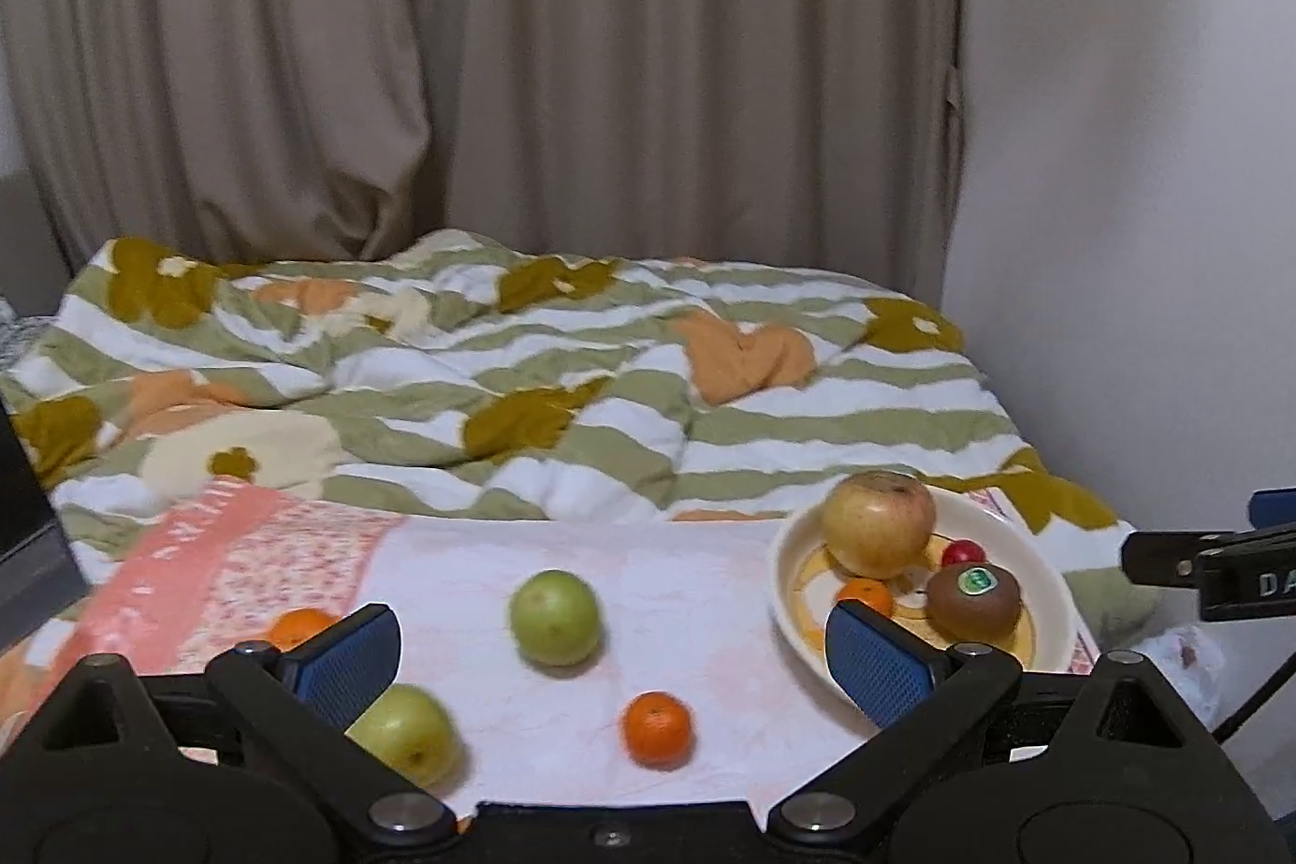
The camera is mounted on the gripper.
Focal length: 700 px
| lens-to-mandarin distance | 32.1 cm. |
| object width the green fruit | 5.1 cm. |
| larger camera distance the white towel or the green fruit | The white towel. |
